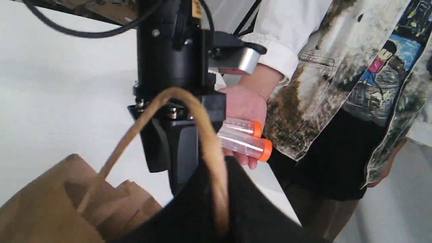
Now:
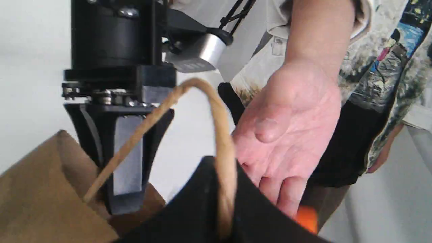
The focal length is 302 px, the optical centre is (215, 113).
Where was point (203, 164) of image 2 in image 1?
on the gripper
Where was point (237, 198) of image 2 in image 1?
on the gripper
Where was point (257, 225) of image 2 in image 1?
on the gripper
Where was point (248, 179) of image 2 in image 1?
on the gripper
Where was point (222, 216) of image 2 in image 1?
on the gripper
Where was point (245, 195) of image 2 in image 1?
on the gripper
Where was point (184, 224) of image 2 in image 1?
on the gripper
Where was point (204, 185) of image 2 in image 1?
on the gripper
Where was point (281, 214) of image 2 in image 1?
on the gripper
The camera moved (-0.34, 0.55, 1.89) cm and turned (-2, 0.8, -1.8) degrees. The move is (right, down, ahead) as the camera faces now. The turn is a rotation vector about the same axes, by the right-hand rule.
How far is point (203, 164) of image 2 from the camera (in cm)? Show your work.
Match in image 1: it moves with the camera, so can't triangulate
Estimated depth ≈ 10.6 cm
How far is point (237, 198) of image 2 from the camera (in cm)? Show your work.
Match in image 1: it moves with the camera, so can't triangulate
Estimated depth ≈ 8.3 cm
